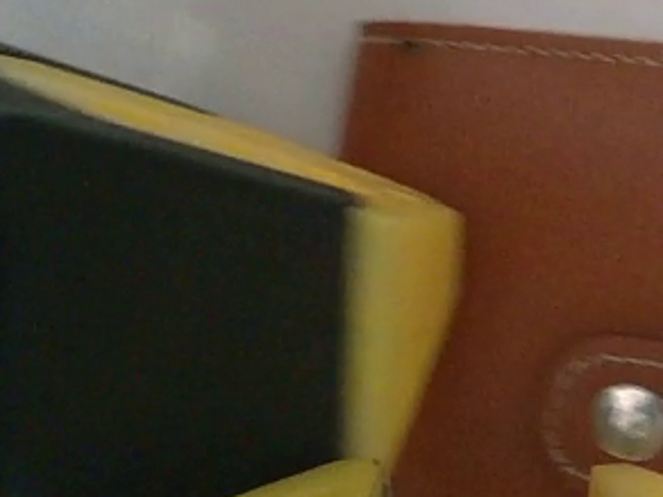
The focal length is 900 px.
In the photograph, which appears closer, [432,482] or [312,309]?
[312,309]

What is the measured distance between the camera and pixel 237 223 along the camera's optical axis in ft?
0.265

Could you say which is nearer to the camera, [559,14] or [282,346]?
[282,346]

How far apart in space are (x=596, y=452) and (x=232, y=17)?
8.9 cm

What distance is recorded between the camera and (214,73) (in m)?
0.149

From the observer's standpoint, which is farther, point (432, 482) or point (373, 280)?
point (432, 482)

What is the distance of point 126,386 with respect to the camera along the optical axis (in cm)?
8.0

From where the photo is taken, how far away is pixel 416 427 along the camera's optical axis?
128mm

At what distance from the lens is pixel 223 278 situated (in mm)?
82

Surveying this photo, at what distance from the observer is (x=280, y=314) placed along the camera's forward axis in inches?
3.38

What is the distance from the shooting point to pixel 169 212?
0.077 m

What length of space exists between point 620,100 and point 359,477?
0.206ft

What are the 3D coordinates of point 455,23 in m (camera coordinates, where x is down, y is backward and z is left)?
(-0.036, -0.138, -0.020)

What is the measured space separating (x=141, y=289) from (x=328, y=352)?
21mm

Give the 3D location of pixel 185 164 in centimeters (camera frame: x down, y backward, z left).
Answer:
(-0.7, -7.7, 1.2)

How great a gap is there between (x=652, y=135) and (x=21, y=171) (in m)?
0.081

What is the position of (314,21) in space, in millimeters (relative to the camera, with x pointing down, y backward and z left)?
(-37, -145, 3)

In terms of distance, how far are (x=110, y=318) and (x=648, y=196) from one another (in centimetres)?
7.3

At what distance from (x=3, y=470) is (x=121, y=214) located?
23 millimetres

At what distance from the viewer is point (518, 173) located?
0.398ft

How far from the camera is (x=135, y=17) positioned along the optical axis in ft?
0.503
